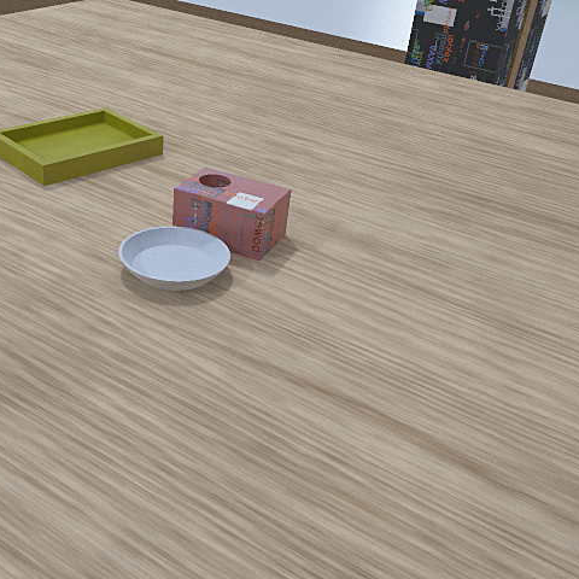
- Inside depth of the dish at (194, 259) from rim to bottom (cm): 0.9
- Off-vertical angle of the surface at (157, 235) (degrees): 36
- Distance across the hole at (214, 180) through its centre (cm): 2.1
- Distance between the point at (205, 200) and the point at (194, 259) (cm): 3.9
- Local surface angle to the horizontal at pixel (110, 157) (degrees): 90
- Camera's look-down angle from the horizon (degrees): 31
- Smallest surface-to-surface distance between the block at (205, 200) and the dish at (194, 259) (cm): 0.5
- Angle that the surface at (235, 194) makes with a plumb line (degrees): 90
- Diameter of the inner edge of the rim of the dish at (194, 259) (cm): 6.3
